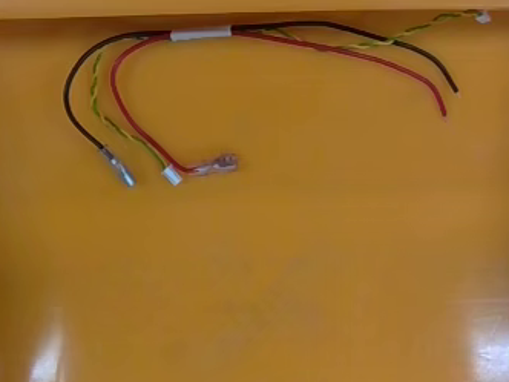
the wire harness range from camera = 10.2 inches.
